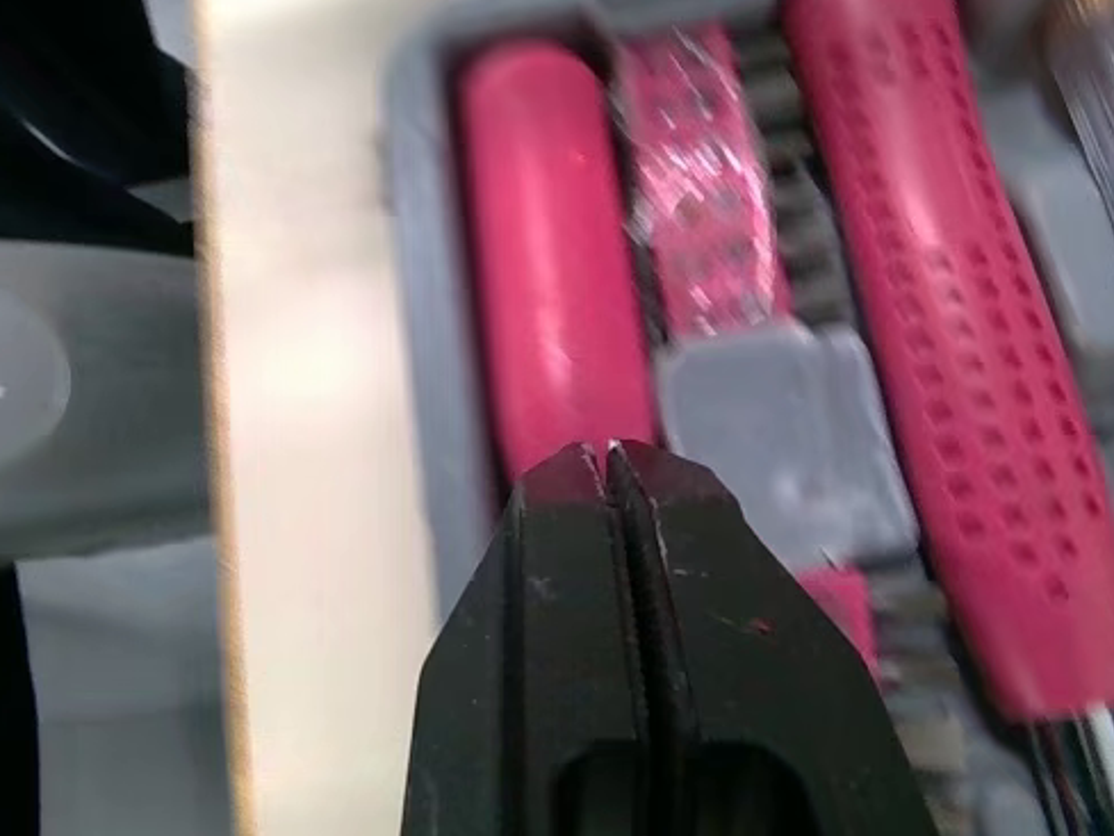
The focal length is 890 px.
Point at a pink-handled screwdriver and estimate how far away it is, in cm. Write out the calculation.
Pixel: (1001, 461)
Opposite edges: (910, 481), (1087, 428)
Size in pixels = sqrt((1087 - 910)**2 + (481 - 428)**2) = 185 px
Physical size ~ 2.1 cm
Distance from the camera = focal length * physical size / size in pixels = 890 * 2.1 / 185 = 10.1 cm
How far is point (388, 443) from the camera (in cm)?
13.5
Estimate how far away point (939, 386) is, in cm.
10.8
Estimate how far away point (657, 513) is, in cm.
7.6
